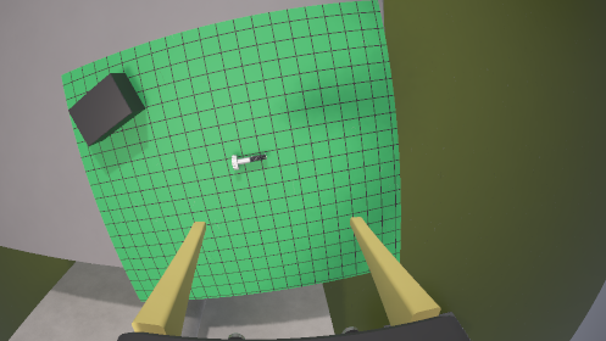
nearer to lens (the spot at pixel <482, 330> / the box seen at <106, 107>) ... The box seen at <106, 107>
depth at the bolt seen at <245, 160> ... 0.349 metres
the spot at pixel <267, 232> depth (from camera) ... 0.397 metres
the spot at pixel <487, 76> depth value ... 1.254 metres
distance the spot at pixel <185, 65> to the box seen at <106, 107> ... 0.110 metres
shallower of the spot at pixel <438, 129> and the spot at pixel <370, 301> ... The spot at pixel <438, 129>
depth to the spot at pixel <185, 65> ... 0.317 metres
